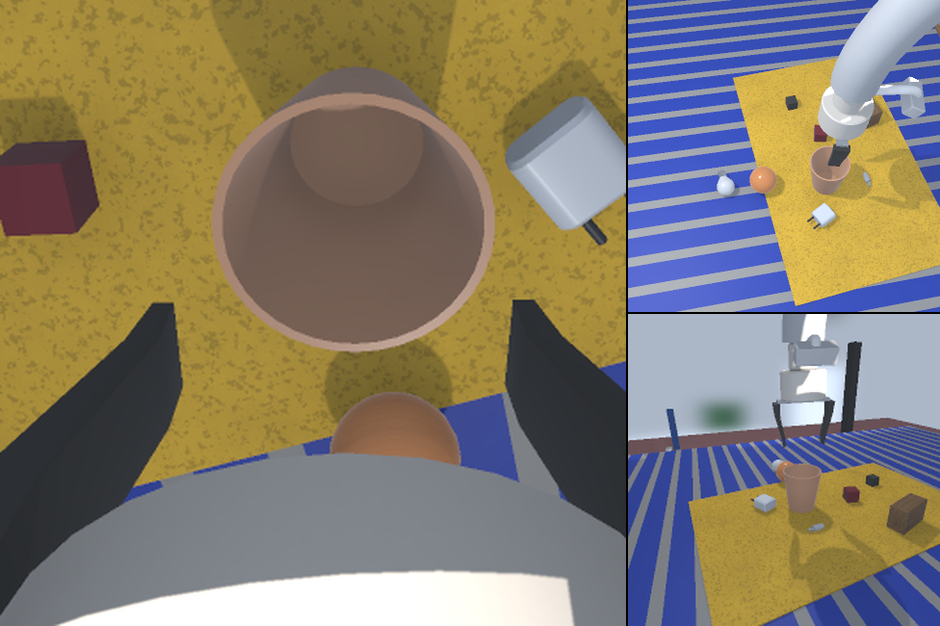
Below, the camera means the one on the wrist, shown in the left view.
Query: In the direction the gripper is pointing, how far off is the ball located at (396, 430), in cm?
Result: 10.8 centimetres
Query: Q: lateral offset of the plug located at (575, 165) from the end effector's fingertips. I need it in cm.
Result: right 8.4 centimetres
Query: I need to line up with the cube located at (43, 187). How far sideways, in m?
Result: left 0.110 metres
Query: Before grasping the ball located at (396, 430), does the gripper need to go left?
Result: nope
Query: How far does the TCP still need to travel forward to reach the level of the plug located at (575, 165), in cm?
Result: 11.9 centimetres
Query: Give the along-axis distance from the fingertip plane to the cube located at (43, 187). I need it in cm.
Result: 12.1 centimetres
